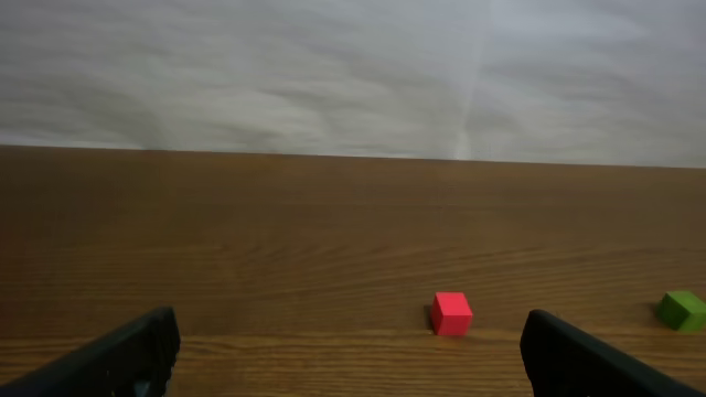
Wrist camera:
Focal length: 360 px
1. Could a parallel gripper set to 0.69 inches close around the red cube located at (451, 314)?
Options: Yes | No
No
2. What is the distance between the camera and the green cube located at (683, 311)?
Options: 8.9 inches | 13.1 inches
13.1 inches
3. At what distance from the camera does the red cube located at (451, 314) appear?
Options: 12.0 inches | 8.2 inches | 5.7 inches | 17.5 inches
12.0 inches
